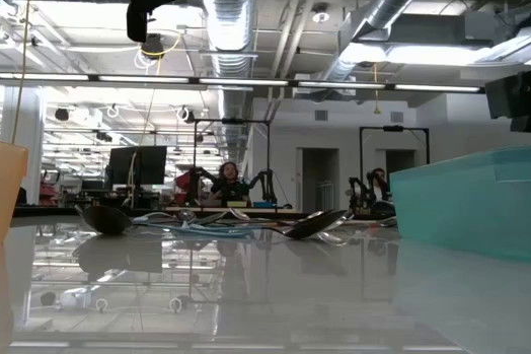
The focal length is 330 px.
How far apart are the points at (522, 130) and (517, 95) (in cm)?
10.2
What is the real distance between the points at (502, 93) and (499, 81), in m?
0.01
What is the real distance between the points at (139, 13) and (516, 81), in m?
0.46
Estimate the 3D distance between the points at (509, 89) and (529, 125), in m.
0.09
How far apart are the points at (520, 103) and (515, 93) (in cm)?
0.9
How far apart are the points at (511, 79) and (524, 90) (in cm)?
1.6
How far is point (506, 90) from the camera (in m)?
0.25
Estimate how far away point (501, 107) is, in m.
0.26
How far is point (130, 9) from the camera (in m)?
0.48
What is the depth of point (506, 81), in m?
0.25
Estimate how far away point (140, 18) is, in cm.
46.7
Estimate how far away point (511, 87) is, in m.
0.24
